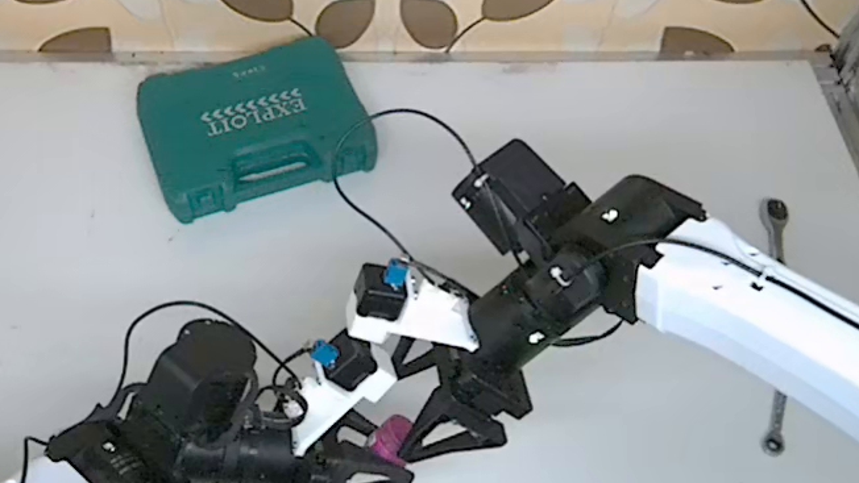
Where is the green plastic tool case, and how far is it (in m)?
(243, 128), 1.096 m
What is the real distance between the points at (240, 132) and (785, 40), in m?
0.710
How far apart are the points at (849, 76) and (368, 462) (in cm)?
90.4
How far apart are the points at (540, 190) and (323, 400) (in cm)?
21.2
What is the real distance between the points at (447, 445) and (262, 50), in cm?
63.4
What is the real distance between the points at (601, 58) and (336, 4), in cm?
35.2
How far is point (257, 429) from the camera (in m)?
0.695
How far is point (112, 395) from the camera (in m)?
0.674
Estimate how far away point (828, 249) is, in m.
1.037
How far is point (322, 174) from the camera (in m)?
1.099
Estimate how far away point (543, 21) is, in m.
1.220
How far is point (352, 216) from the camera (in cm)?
67.7
